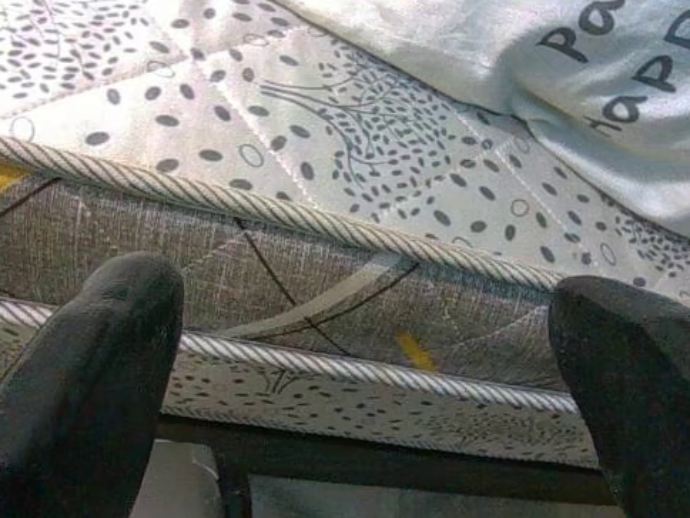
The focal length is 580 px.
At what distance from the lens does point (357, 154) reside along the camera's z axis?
0.816 ft

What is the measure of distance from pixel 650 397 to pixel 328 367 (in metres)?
0.200

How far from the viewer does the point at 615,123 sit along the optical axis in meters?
0.270

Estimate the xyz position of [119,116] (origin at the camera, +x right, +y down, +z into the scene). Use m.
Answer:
(-0.086, -0.054, 0.218)

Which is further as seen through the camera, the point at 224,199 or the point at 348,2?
the point at 348,2

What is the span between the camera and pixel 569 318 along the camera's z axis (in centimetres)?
9.5

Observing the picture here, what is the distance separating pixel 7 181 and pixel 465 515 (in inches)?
21.90

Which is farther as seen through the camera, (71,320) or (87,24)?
(87,24)

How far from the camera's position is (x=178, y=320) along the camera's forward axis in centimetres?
9.7

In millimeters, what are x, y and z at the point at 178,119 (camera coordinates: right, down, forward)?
(-66, -55, 227)

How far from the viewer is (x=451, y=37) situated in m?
0.263

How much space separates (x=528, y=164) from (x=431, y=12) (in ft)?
0.283

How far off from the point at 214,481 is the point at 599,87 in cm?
25.2

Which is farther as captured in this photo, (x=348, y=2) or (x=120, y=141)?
(x=348, y=2)

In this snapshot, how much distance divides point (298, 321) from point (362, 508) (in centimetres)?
39.8

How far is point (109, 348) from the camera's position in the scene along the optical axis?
68 mm

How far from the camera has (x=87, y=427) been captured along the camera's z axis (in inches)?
2.49

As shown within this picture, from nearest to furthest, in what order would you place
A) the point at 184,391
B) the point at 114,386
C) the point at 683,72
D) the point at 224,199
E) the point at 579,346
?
the point at 114,386 → the point at 579,346 → the point at 224,199 → the point at 683,72 → the point at 184,391

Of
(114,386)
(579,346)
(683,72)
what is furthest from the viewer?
(683,72)

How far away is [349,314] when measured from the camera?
24.4cm

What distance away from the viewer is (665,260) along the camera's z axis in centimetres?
28.8

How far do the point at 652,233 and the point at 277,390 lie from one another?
211 millimetres

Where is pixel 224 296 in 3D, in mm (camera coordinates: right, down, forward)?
(-48, 15, 232)
